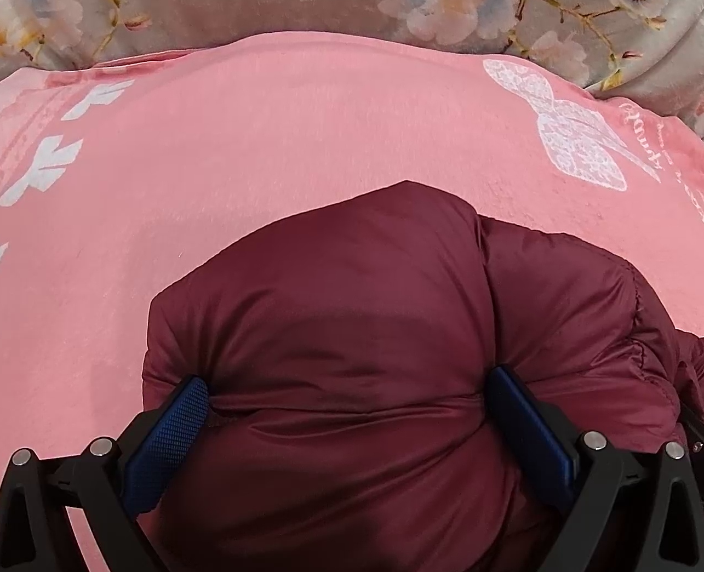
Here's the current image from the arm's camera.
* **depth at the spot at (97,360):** 5.2in
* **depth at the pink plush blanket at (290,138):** 9.8in
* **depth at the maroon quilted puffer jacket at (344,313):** 3.8in
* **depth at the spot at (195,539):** 2.9in
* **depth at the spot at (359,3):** 13.0in
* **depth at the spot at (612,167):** 10.4in
